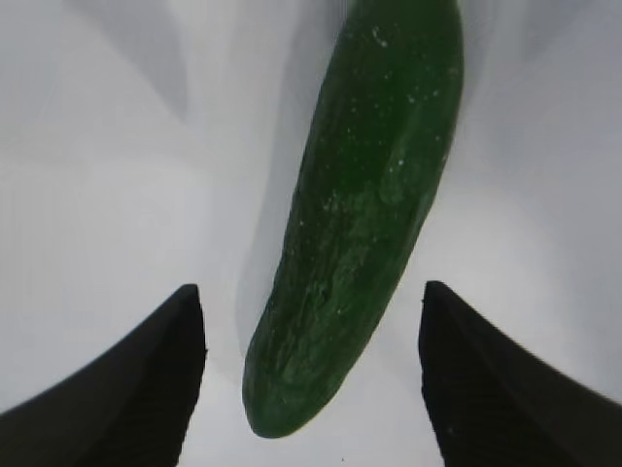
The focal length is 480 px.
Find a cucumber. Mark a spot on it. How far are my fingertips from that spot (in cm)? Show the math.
Where the fingertips would meet: pixel (308, 315), depth ≈ 12.1 cm
Cucumber: pixel (383, 125), depth ≈ 12.4 cm
Forward = object depth − fingertip depth = 12.4 − 12.1 = 0.3 cm
Right of the fingertips ≈ 1.9 cm
Down from the fingertips ≈ -4.9 cm
Distance = √(forward² + right² + down²) = √(0.3² + 1.9² + (-4.9)²) = 5.3 cm
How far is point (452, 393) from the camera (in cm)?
9.6
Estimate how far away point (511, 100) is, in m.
0.157
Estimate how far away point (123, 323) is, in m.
0.218
